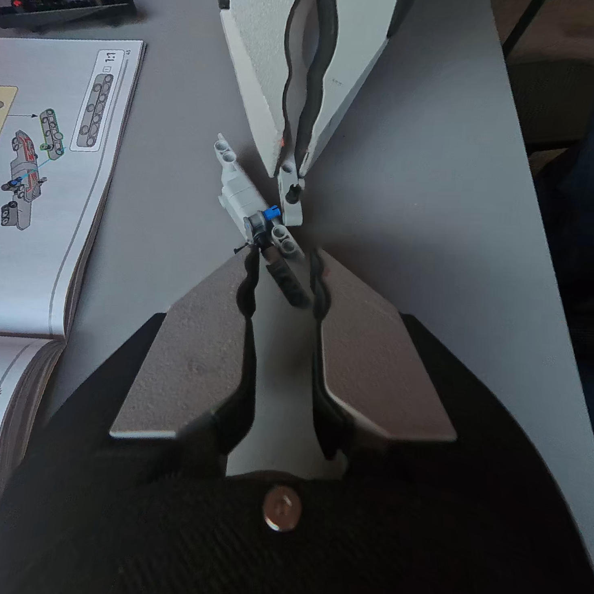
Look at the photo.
> How far are the open instruction booklet seen at column 2, row 186 and the grey table seen at column 167, row 219 from each other?
3.7 inches
> depth check: the open instruction booklet seen at column 2, row 186 vs the black beam seen at column 289, row 283, which is farther
The open instruction booklet
> Which one is deeper in the image, the blue pin seen at column 270, row 213 or the spot at column 55, row 200?
The spot at column 55, row 200
> Please report the distance between the lens and the grey table seen at column 167, row 219.
6.8 inches
> Depth estimate for the spot at column 417, row 22, please.
8.7 inches
> Which is closest to the camera between the spot at column 294, row 423 and the spot at column 111, row 456?
The spot at column 111, row 456
> Which one is less deep in the scene, the spot at column 353, row 88 or the spot at column 432, row 447?
The spot at column 432, row 447
> At what distance from the camera does the spot at column 185, row 409 appear?
2.7 inches
